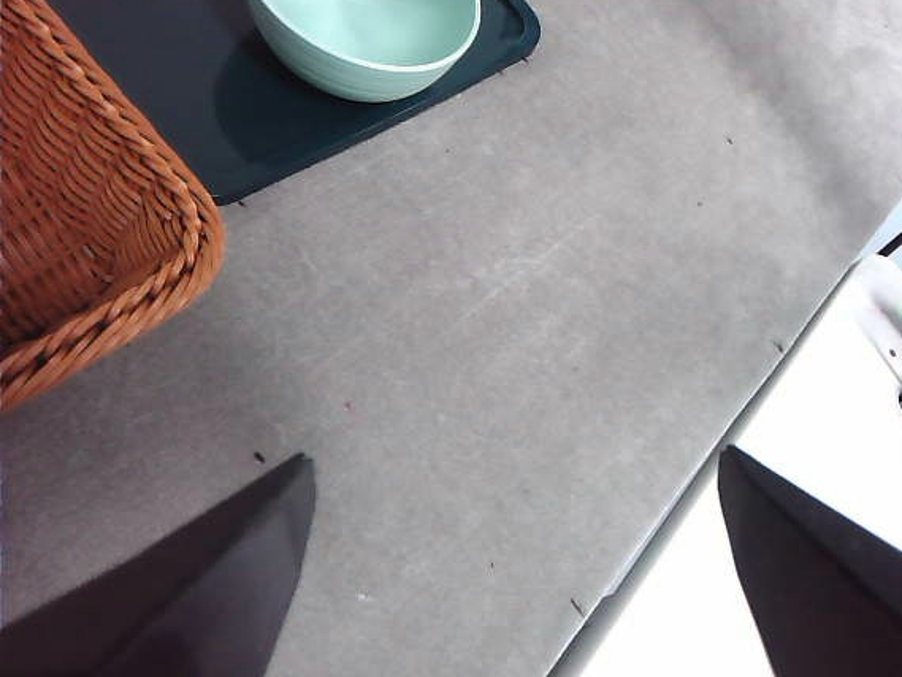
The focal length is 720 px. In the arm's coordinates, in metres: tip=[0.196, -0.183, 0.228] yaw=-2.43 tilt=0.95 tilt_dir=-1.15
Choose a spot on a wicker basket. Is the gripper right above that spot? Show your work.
Wicker basket: at (111, 229)
Going straight down, the gripper lands at: (332, 617)
Offset right in the picture ≈ -0.111 m
Offset up in the picture ≈ 0.136 m
Picture right, in the arm's axes = (cos(yaw), sin(yaw)) = (cos(-2.43), sin(-2.43)) = (-0.757, -0.653)
Picture up, in the arm's axes = (-sin(yaw), cos(yaw)) = (0.653, -0.757)
Move = offset right × picture right + offset up × picture up = -0.111 × (-0.757, -0.653) + 0.136 × (0.653, -0.757) = (0.173, -0.030) m
New position = tip + move = (0.196, -0.183) + (0.173, -0.030) = (0.369, -0.213) m
Distance to move = √(0.173² + (-0.030)²) = 0.176 m
Lined up (within 0.02 m)? 0.176 ≥ 0.02, so no
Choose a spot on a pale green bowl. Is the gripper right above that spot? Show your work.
Pale green bowl: at (360, 2)
Going straight down, the gripper lands at: (332, 617)
Offset right in the picture ≈ -0.030 m, ignoring height (the point only appears right of the landing spot because of the viewpoint)
Offset up in the picture ≈ 0.326 m
Picture right, in the arm's axes = (cos(yaw), sin(yaw)) = (cos(-2.43), sin(-2.43)) = (-0.757, -0.653)
Picture up, in the arm's axes = (-sin(yaw), cos(yaw)) = (0.653, -0.757)
Move = offset right × picture right + offset up × picture up = -0.030 × (-0.757, -0.653) + 0.326 × (0.653, -0.757) = (0.236, -0.227) m
New position = tip + move = (0.196, -0.183) + (0.236, -0.227) = (0.432, -0.410) m
Distance to move = √(0.236² + (-0.227)²) = 0.327 m
Lined up (within 0.02 m)? 0.327 ≥ 0.02, so no
